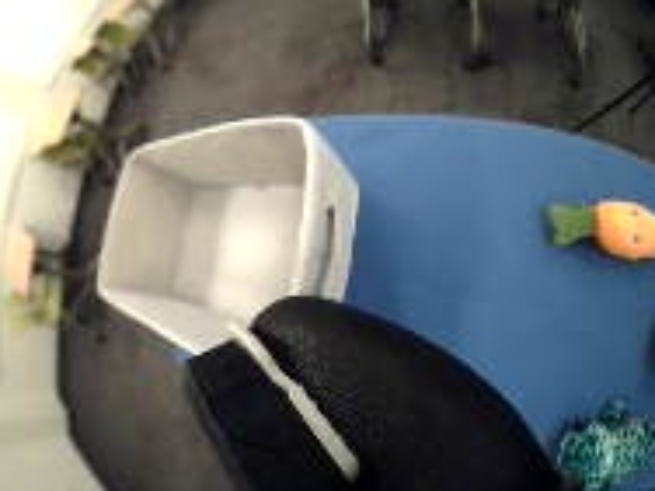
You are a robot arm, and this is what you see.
The spot at pixel (54,388) to the spot at pixel (329,8), how far?
A: 173 inches B: 81 inches C: 38 inches
=> A
I'd like the distance from the camera to the spot at pixel (329,8).
A: 93 inches B: 53 inches
=> B
Tell me how far into the scene the spot at pixel (54,388) sits, measured from the camera.
A: 31 inches B: 69 inches C: 151 inches
=> B
How far are the spot at pixel (454,102) and the spot at pixel (332,280) from each other?
A: 21 inches B: 45 inches
=> B
For this image, determine the depth of the spot at pixel (332,280).
A: 23 inches B: 12 inches
=> B
What's the spatial distance between the spot at pixel (353,95) and the spot at pixel (451,259)?
A: 45 inches B: 31 inches
=> A
The spot at pixel (454,102) and the spot at pixel (451,259): which of them is farther from the lens?
A: the spot at pixel (451,259) B: the spot at pixel (454,102)
=> B
